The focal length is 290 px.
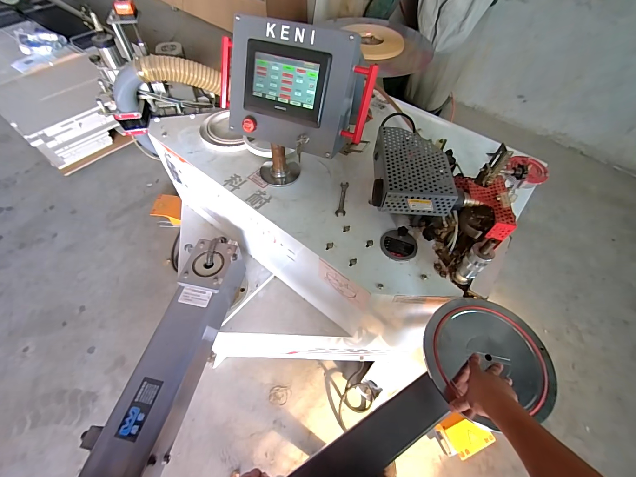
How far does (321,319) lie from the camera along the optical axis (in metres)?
1.133

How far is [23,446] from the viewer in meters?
1.286

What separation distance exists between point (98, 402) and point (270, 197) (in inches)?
52.30

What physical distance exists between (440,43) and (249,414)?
260.4 centimetres

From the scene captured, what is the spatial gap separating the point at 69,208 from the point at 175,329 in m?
1.701

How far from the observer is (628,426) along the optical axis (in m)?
1.468

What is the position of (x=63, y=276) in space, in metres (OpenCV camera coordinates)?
(-1.474, 0.220, 1.707)

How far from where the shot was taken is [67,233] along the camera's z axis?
6.101 feet

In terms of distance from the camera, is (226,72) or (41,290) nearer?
(226,72)

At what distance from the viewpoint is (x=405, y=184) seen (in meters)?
0.707

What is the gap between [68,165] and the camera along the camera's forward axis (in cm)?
201.1

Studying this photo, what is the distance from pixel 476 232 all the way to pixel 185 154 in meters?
1.002

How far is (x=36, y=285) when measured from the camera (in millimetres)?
1664

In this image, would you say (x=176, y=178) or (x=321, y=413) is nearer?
(x=176, y=178)

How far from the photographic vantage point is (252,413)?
4.531 feet

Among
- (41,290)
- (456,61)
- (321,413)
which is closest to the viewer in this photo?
(321,413)

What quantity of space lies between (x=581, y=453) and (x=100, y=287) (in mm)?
2687

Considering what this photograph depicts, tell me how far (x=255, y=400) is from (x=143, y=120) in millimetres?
1317

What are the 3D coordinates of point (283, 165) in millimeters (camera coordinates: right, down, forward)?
(-117, -245, 992)

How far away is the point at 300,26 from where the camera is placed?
0.593 metres

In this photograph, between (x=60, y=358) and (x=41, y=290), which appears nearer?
(x=60, y=358)

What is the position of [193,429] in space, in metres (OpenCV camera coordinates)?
(-0.571, 0.876, 1.347)

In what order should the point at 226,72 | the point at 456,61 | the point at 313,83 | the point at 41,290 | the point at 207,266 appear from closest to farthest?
1. the point at 313,83
2. the point at 226,72
3. the point at 207,266
4. the point at 41,290
5. the point at 456,61
